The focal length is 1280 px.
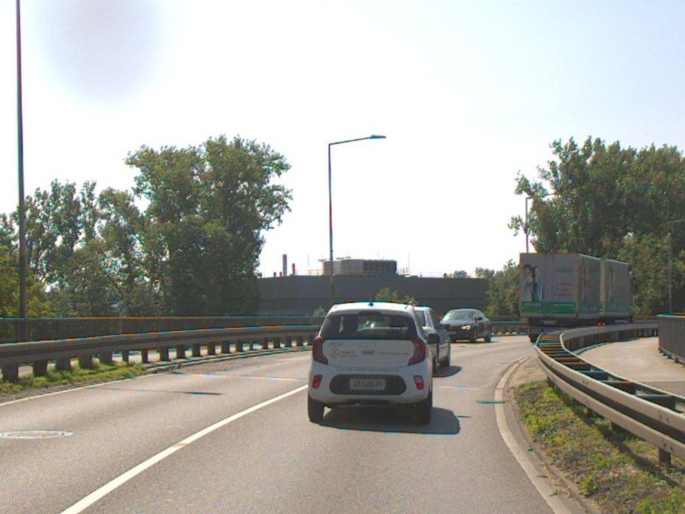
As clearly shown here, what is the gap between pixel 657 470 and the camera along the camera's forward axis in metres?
9.82

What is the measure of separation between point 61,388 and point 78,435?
23.6ft

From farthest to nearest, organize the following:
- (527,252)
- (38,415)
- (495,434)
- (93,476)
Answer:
(527,252) → (38,415) → (495,434) → (93,476)

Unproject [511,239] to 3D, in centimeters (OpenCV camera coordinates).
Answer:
(713, -71, 5440)

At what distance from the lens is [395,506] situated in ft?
30.7

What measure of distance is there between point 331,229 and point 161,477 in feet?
155

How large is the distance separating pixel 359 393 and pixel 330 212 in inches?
1663

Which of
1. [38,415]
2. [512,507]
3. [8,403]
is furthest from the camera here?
[8,403]

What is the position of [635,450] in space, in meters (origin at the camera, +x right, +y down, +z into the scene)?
(2.52, 1.59, 11.03)

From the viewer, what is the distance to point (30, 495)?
9697mm

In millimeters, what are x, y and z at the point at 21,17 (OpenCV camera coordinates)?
(-7604, -5402, 30458)

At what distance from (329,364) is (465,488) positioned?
564 centimetres

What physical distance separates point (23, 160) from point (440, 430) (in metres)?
17.9

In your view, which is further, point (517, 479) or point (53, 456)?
point (53, 456)

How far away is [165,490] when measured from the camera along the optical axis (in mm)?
10002

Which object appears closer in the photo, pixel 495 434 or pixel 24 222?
pixel 495 434

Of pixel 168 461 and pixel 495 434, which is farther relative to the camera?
pixel 495 434

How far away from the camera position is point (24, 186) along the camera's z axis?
99.0ft

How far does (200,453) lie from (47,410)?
5078 mm

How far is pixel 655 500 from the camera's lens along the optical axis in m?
8.51

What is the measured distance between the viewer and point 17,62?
99.3 ft

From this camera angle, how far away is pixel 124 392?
20.1m

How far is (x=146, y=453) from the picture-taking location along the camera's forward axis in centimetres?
1234
